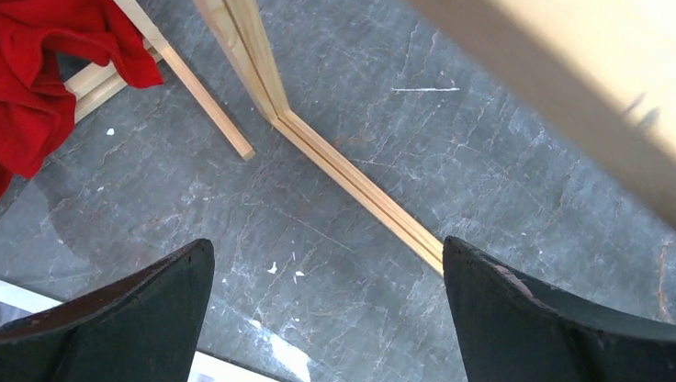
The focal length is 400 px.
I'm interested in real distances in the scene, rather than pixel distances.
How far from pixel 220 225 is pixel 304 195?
0.083m

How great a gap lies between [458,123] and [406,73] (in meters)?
0.073

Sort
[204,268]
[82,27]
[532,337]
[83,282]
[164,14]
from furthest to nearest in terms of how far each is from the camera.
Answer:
[164,14]
[83,282]
[82,27]
[204,268]
[532,337]

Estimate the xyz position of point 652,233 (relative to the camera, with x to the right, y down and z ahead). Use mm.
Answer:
(316, 43, 399)

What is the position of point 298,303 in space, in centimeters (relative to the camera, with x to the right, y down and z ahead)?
(-3.7, 10.5, 36.7)

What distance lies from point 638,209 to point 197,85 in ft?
1.471

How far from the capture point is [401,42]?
1.326 feet

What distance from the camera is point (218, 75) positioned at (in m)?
0.387

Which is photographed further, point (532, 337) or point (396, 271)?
point (396, 271)

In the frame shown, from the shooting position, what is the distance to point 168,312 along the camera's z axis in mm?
105

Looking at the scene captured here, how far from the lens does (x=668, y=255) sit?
398mm

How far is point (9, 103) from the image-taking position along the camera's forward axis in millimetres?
273

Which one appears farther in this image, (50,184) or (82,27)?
(50,184)

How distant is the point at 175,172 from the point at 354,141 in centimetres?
17.3

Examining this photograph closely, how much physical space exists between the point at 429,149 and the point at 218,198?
21.0 cm

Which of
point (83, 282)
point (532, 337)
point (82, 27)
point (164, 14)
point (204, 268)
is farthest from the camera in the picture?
point (164, 14)

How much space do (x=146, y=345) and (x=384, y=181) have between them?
0.311m

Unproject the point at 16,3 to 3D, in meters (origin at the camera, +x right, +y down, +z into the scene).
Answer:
(-0.222, -0.130, 0.270)

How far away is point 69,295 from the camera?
0.353m

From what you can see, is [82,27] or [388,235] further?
[388,235]

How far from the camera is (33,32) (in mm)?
276

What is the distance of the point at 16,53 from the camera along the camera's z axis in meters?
0.273

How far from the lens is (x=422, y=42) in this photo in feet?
1.331
